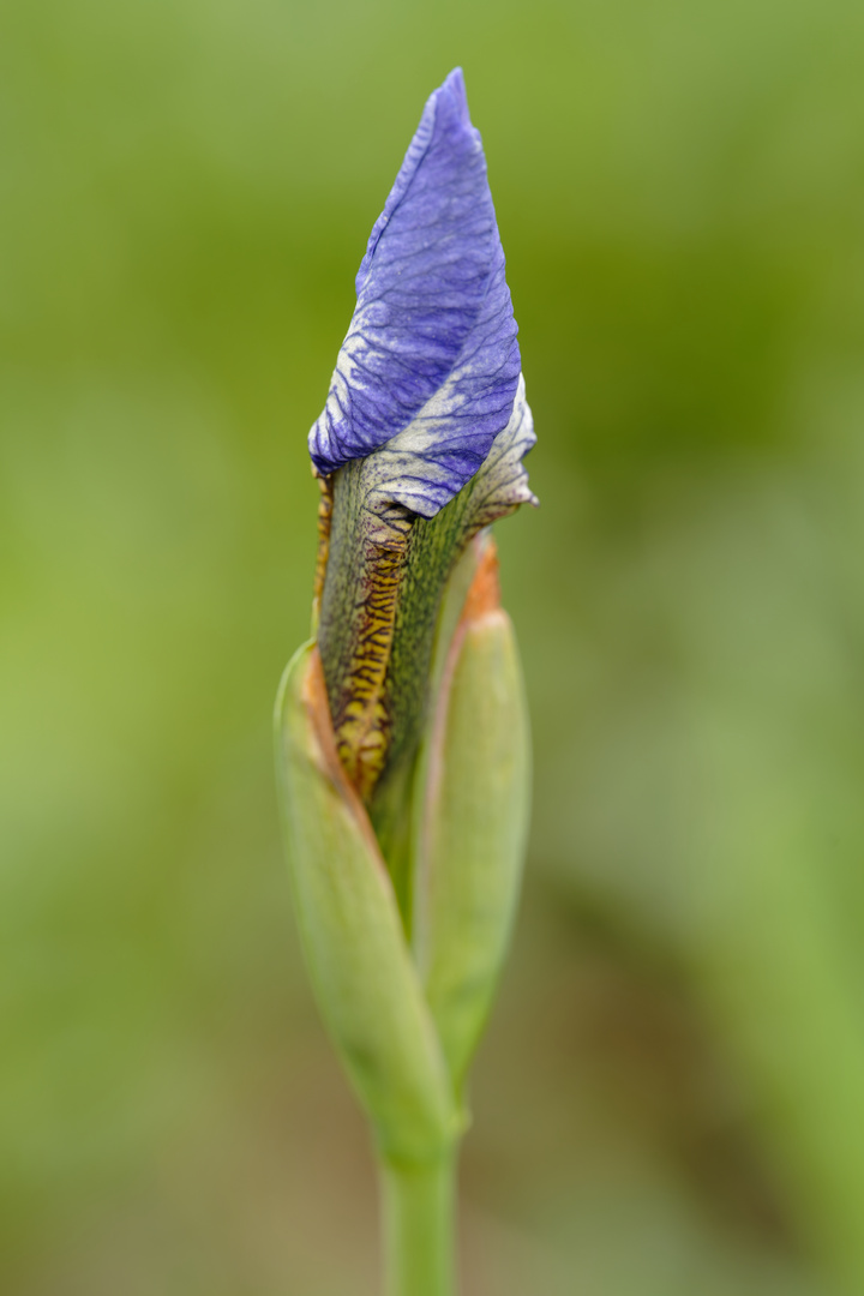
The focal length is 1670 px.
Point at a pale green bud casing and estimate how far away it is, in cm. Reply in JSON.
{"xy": [472, 822], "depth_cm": 13.4}
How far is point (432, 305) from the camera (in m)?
0.108
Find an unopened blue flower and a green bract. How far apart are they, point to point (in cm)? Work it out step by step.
Unopened blue flower: at (426, 328), depth ≈ 10.9 cm
Green bract: at (453, 864), depth ≈ 13.5 cm
Offset in the image plane ≈ 3.8 cm
Depth offset = 13.5 - 10.9 = 2.6 cm
Distance = sqrt(offset in the image plane^2 + depth offset^2) = sqrt(3.8^2 + 2.6^2) = 4.6 cm
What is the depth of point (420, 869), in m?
0.136
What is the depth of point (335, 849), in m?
0.126
